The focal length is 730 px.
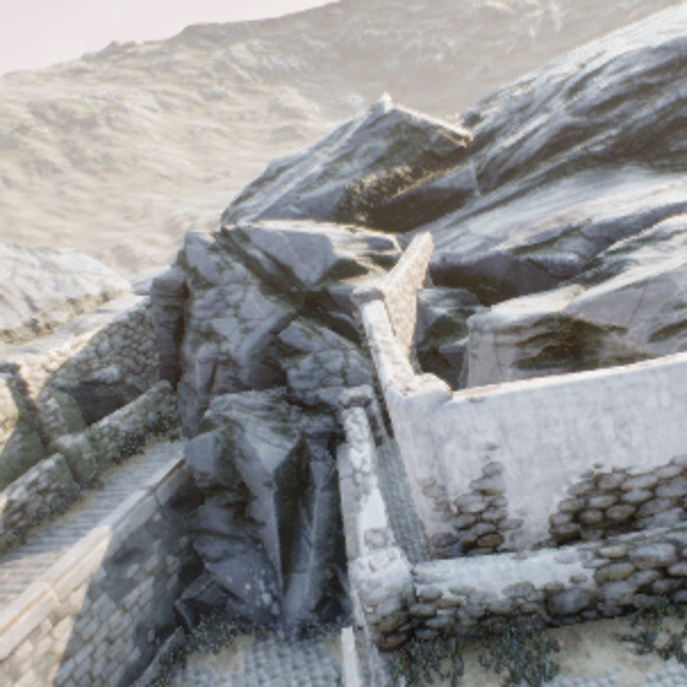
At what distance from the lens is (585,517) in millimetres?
9014

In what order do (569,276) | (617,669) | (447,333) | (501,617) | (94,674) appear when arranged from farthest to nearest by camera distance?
(447,333) > (569,276) > (94,674) > (501,617) > (617,669)

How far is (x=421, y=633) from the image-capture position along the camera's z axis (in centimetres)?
925

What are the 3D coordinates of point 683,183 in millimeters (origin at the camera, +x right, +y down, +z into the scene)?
(8045, -3780, 16683)

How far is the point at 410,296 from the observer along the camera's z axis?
1709 cm

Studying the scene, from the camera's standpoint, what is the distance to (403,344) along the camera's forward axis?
15790mm

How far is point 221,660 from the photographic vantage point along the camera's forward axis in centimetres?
1543

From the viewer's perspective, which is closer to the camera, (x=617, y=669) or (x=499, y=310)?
(x=617, y=669)

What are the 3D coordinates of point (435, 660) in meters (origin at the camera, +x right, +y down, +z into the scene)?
(1.15, 3.89, 8.86)

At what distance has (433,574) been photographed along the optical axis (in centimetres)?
909

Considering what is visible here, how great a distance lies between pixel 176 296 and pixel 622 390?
1415 centimetres

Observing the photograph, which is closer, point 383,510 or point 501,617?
point 501,617

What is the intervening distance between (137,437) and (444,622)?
477 inches

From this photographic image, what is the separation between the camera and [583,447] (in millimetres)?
8720

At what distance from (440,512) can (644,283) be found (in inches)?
216

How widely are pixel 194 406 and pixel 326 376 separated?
4.08 metres

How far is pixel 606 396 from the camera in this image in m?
8.49

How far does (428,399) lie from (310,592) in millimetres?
8014

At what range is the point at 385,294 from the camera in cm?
1458

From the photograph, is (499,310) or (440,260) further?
(440,260)

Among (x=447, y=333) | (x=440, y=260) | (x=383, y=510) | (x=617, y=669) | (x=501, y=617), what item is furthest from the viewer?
(x=440, y=260)

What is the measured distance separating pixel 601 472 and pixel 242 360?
394 inches

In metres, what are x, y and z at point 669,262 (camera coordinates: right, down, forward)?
(5.57, -1.37, 12.05)
